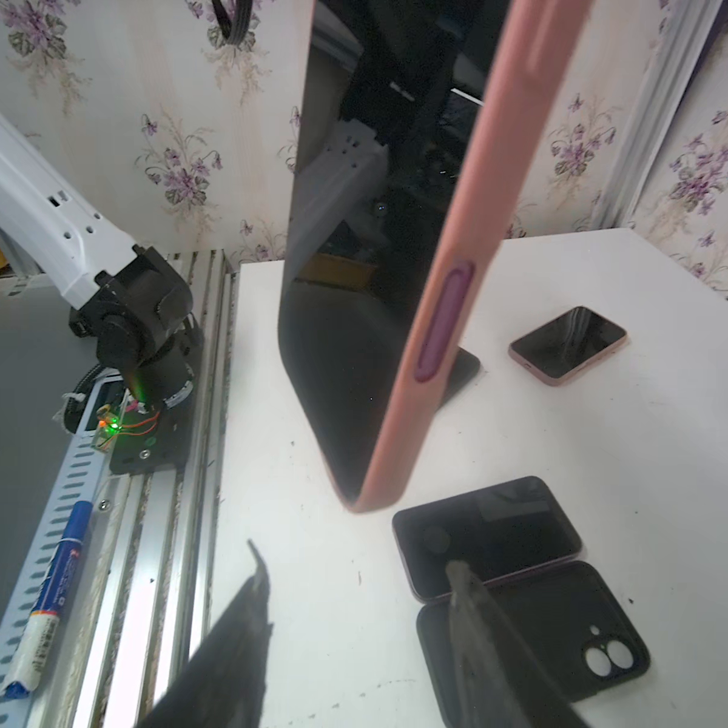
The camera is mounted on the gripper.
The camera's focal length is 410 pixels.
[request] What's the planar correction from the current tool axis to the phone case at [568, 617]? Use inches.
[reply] 6.2 in to the right; 8.1 in down.
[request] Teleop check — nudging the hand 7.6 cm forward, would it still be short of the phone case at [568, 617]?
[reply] Yes.
